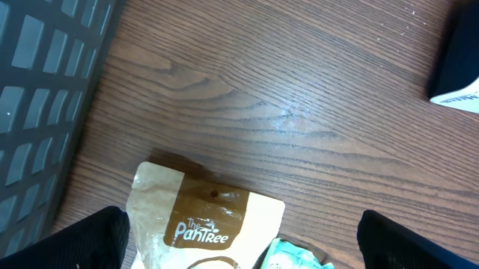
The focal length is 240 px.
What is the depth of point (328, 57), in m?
0.252
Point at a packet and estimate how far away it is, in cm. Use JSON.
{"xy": [205, 223], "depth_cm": 22.8}
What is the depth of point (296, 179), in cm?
26.3
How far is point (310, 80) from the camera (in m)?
0.253
